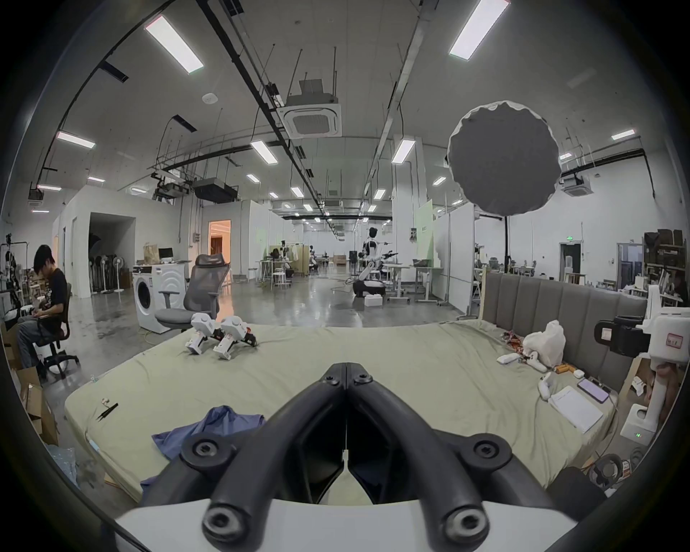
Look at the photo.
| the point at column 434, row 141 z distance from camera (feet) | 17.6 |
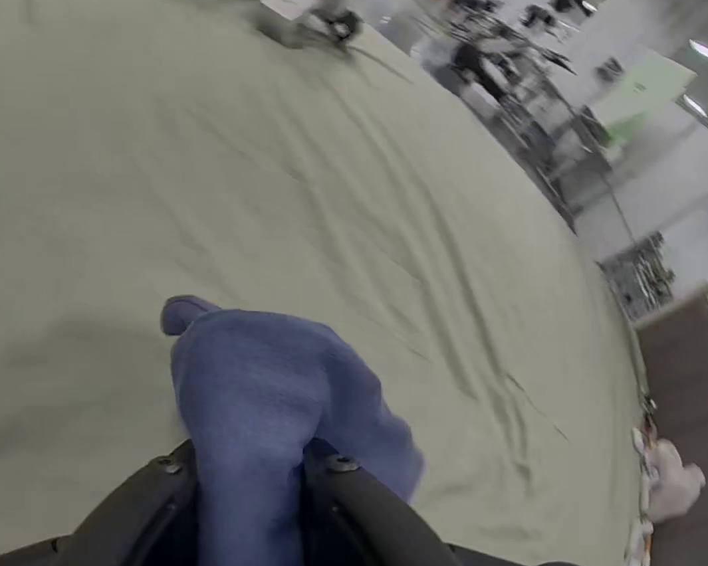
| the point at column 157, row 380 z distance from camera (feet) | 0.6 |
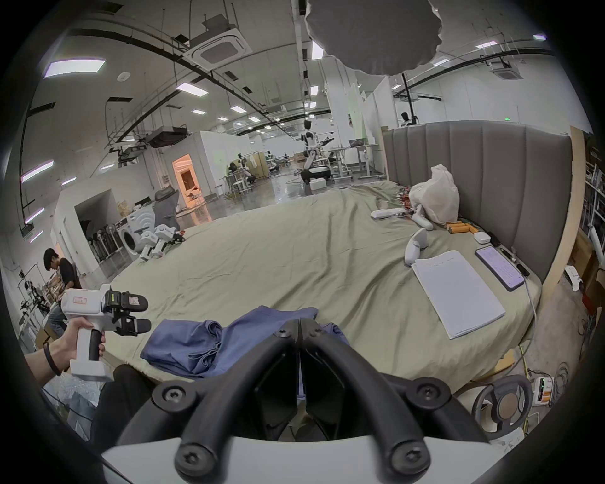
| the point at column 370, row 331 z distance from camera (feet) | 0.9 |
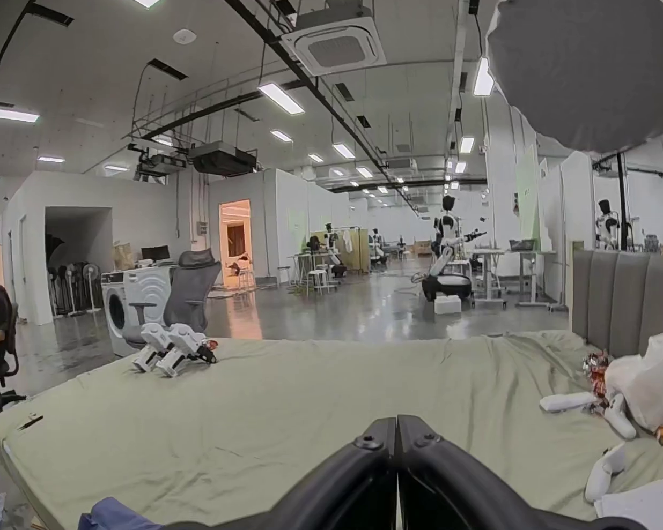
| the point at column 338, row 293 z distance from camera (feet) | 18.3 |
